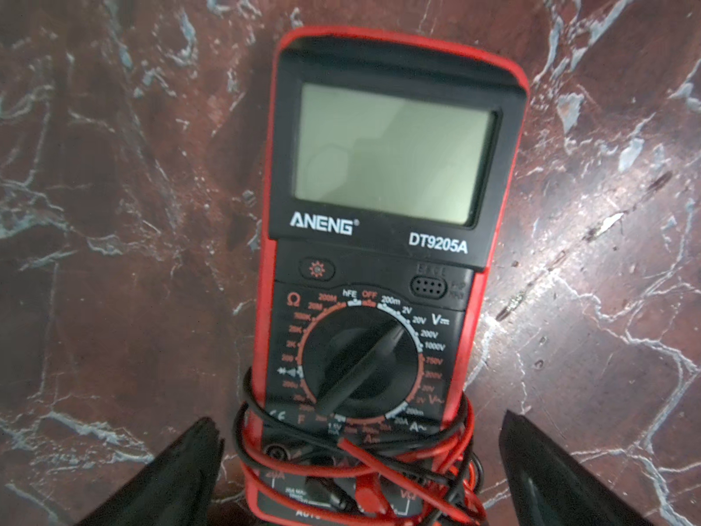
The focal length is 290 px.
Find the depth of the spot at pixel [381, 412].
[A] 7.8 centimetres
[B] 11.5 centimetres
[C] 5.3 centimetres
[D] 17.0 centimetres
B
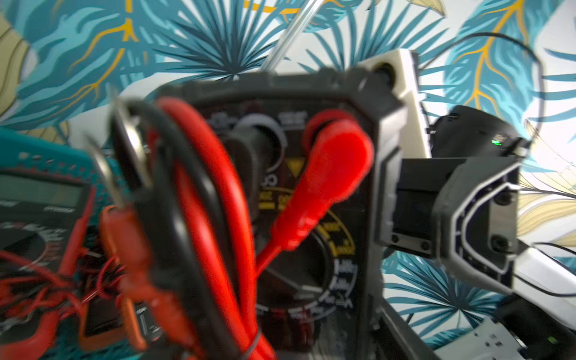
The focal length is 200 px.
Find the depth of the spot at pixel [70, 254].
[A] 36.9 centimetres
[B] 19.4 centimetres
B
